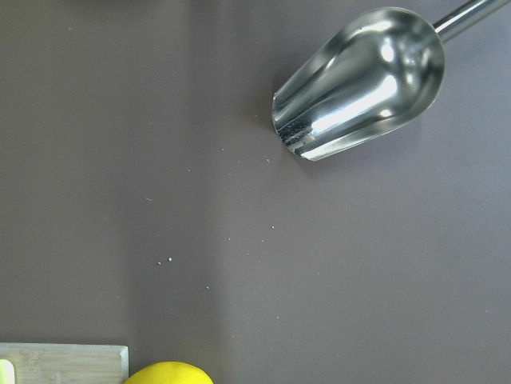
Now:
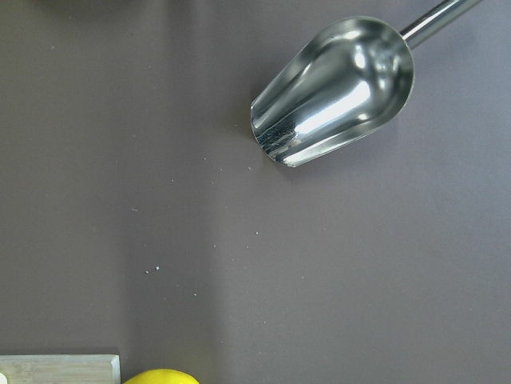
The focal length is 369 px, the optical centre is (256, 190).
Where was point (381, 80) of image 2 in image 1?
[408, 75]
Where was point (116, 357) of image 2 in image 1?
[125, 348]
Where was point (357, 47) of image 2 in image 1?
[385, 40]
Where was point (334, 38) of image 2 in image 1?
[362, 30]
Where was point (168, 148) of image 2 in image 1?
[185, 137]
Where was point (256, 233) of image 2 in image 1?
[272, 227]
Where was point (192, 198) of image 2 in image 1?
[207, 190]
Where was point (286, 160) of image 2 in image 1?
[306, 154]
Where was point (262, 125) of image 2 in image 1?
[282, 118]
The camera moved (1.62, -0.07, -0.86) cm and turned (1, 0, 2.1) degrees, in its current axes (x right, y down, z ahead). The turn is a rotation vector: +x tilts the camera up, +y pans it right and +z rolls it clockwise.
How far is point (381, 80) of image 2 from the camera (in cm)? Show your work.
Match in image 1: (408, 75)
Lens distortion: small
With the camera's turn undone = (408, 75) rotated by (-1, 0, -2.1) degrees = (403, 77)
Parallax in x = 403 - 381 = 22 px
Pixels from centre = 403 - 256 = 147 px
Depth = (focal length * move right - pixels from centre * move ahead) / parallax = (369 * 1.62 - 147 * (-0.86)) / 22 = (597.78 - (-126.42)) / 22 = 724.2 / 22 = 32.9 cm
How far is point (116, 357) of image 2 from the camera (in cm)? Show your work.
Match in image 1: (125, 348)
Lens distortion: small
With the camera's turn undone = (125, 348) rotated by (-1, 0, -2.1) degrees = (130, 360)
Parallax in x = 130 - 116 = 14 px
Pixels from centre = 130 - 256 = -126 px
Depth = (focal length * move right - pixels from centre * move ahead) / parallax = (369 * 1.62 - (-126) * (-0.86)) / 14 = (597.78 - 108.36) / 14 = 489.42 / 14 = 35.0 cm
